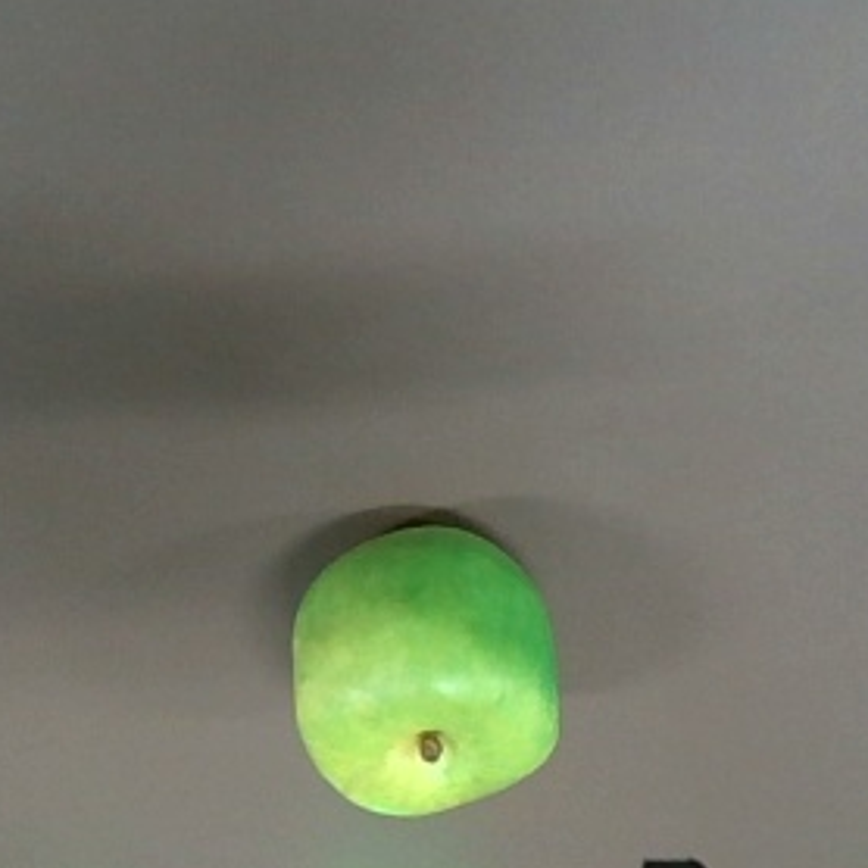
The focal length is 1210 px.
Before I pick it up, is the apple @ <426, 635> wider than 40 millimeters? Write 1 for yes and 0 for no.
1
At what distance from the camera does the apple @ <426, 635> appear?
About 32.5 centimeters.
